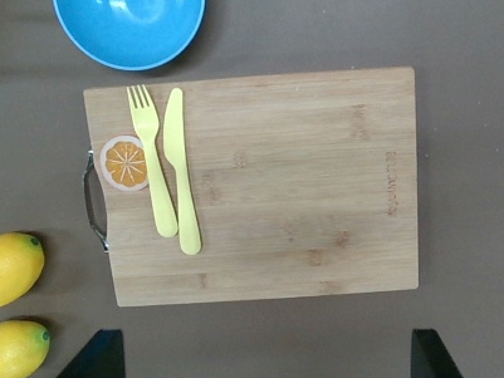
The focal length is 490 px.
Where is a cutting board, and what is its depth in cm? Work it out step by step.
Location: (302, 157)
Opposite edges: (105, 196), (415, 178)
Apparent size = sqrt((415 - 105)**2 + (196 - 178)**2) = 311 px
Real size ~ 31.9 cm
Distance from the camera = focal length * real size / apparent size = 490 * 31.9 / 311 = 50.3 cm
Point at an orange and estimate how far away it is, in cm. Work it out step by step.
Location: (123, 163)
Opposite edges: (123, 136), (123, 190)
Apparent size = 190 - 136 = 54 px
Real size ~ 5.6 cm
Distance from the camera = focal length * real size / apparent size = 490 * 5.6 / 54 = 50.8 cm
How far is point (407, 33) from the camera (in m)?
0.484
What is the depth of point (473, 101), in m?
0.498
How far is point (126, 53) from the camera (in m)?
0.451
